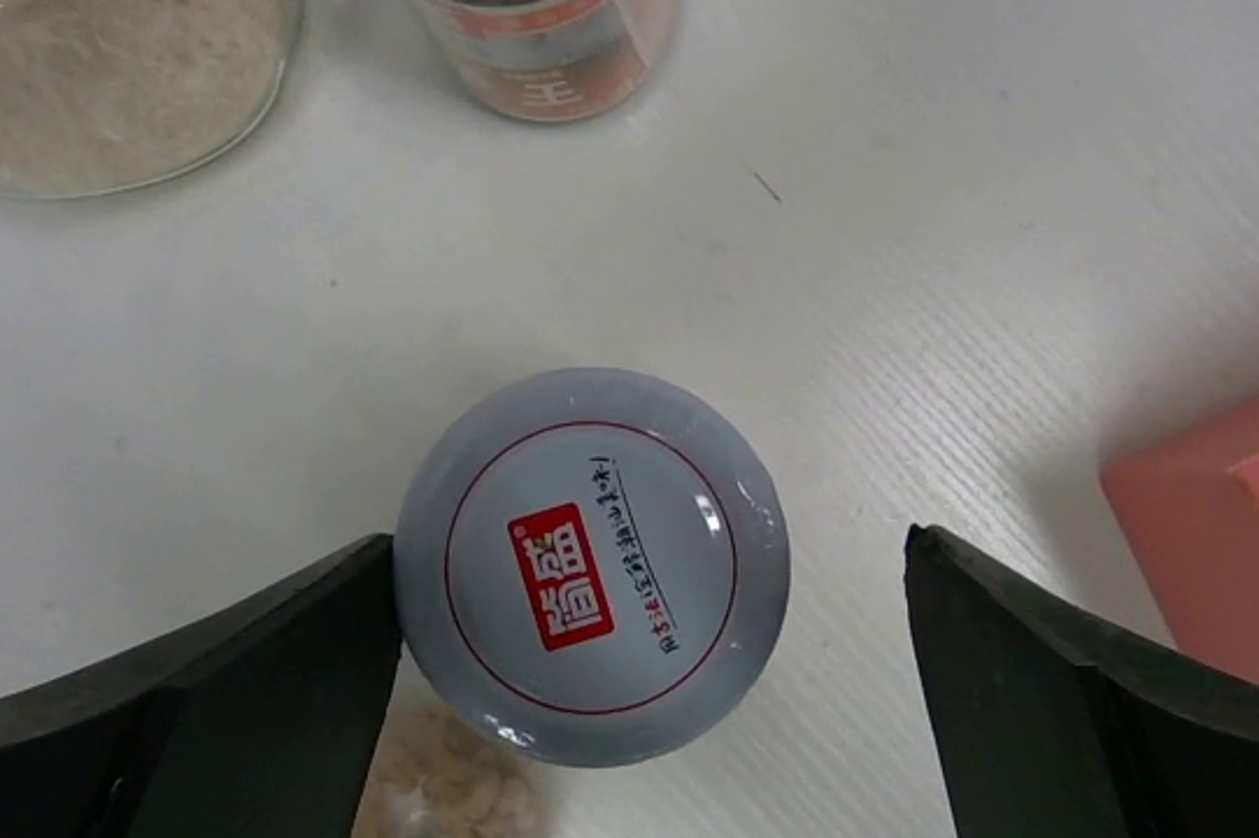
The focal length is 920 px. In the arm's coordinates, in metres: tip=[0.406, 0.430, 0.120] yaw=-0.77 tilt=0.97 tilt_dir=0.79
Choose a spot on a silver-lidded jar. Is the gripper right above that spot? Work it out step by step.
Silver-lidded jar: at (592, 564)
Spot straight below the gripper: (656, 549)
Gap right in the image ≈ -0.009 m
Gap up in the image ≈ -0.002 m
Image right, in the arm's axes = (cos(yaw), sin(yaw)) = (cos(-0.77), sin(-0.77)) = (0.718, -0.696)
Image up, in the arm's axes = (-sin(yaw), cos(yaw)) = (0.696, 0.718)
Move = gap right · image right + gap up · image up = -0.009 · (0.718, -0.696) + (-0.002) · (0.696, 0.718) = (-0.008, 0.005) m
Goal = tip + move = (0.406, 0.430) + (-0.008, 0.005) = (0.398, 0.435) m
Length of the move = √((-0.008)² + 0.005²) = 0.009 m
Lined up (within 0.02 m)? 0.009 < 0.02, so yes
